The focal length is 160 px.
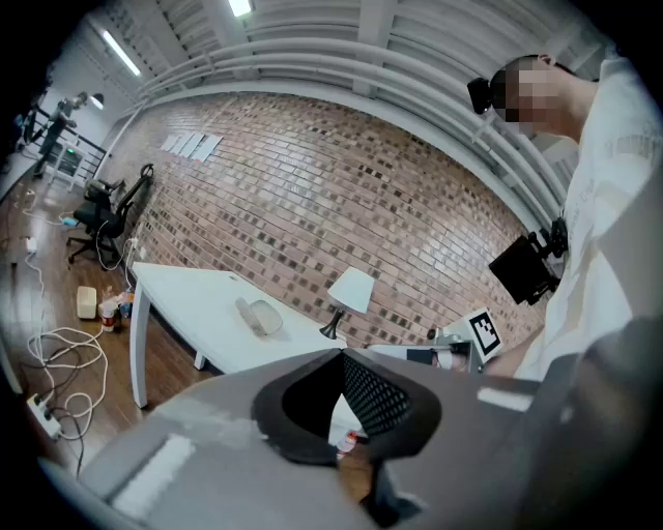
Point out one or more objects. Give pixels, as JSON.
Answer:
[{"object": "case", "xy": [260, 316]}]

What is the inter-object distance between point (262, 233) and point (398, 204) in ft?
2.76

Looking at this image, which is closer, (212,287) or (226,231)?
(212,287)

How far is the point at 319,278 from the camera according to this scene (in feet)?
2.88

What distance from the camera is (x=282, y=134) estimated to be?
890mm

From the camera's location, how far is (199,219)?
88.8 cm

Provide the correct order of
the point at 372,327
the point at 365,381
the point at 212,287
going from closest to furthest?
the point at 365,381 < the point at 212,287 < the point at 372,327

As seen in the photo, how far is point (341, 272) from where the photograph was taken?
87.7 centimetres

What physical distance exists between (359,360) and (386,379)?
24 millimetres

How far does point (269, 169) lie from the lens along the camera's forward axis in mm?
888

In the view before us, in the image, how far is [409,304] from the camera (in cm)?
87.1

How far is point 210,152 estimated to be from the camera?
891 millimetres

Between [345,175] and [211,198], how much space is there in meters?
0.94

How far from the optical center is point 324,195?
88.3cm

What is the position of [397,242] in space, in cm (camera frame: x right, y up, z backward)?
(36.7, 14.4, -87.6)

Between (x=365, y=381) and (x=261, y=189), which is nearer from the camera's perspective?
(x=365, y=381)

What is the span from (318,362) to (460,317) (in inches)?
47.19

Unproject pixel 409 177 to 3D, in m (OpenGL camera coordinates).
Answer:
(0.489, 0.586, -0.881)
